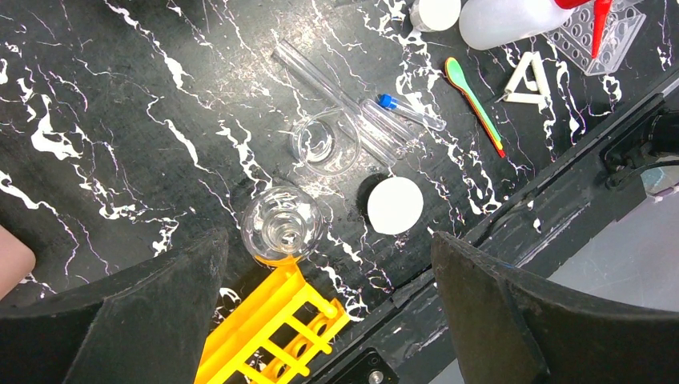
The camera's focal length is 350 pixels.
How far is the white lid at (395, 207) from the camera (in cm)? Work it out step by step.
Real size ≈ 6.4 cm
Edge pixels: (395, 178), (395, 234)
Size in pixels = 234 - 178 = 56 px
Depth = focal length * real size / size in pixels = 350 * 6.4 / 56 = 40.0 cm
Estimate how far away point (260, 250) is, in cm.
31.7
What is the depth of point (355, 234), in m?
0.40
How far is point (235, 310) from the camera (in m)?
0.38
